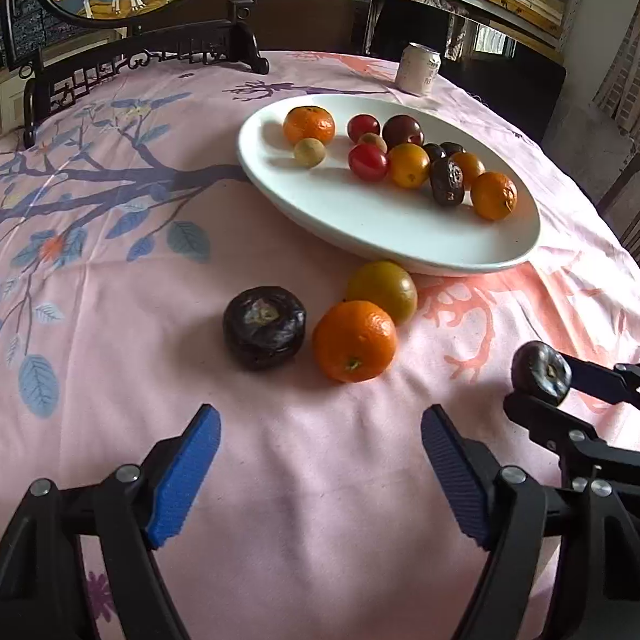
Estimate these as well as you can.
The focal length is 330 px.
If the drink can at column 419, row 69 were shoved to the right across the picture, would it head toward the middle or the edge?
[1] the middle
[2] the edge
[2]
If the image were flipped vertically, which would be further left, the drink can at column 419, row 69 or the dark purple fruit at column 265, row 328?
[1] the drink can
[2] the dark purple fruit
[2]
Moving sideways at a steady speed, the pink patterned cloth at column 103, row 356 would exit the picture quickest by heading which way, right or left?
[1] left
[2] right
[1]
Someone says the yellow-green fruit at column 383, row 290 is nearer to the camera than the drink can at column 419, row 69. Are they right?
[1] yes
[2] no
[1]
Scanning the photo from top to bottom, which of the dark purple fruit at column 265, row 328 or the drink can at column 419, row 69 would you reach last?
[1] the drink can
[2] the dark purple fruit
[2]
